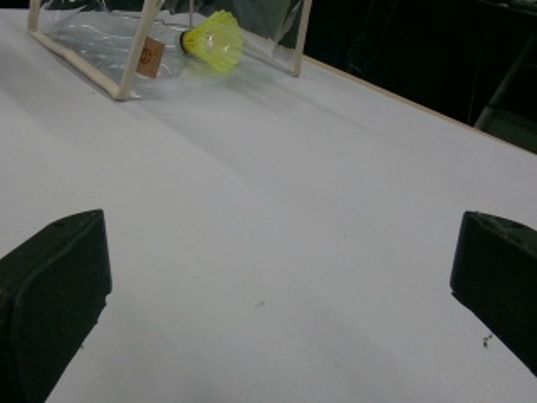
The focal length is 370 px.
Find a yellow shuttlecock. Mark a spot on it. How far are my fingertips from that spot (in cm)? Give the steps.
Where the fingertips would meet: at (278, 222), depth ≈ 11.2 cm
Yellow shuttlecock: at (212, 41), depth ≈ 42.1 cm
Forward = object depth - fingertip depth = 42.1 - 11.2 = 30.9 cm
Right of the fingertips ≈ -5.2 cm
Down from the fingertips ≈ -19.1 cm
Distance = √(forward² + right² + down²) = √(30.9² + (-5.2)² + (-19.1)²) = 36.7 cm
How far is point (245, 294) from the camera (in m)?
0.176
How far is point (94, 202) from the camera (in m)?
0.209
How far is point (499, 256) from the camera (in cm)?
8.3
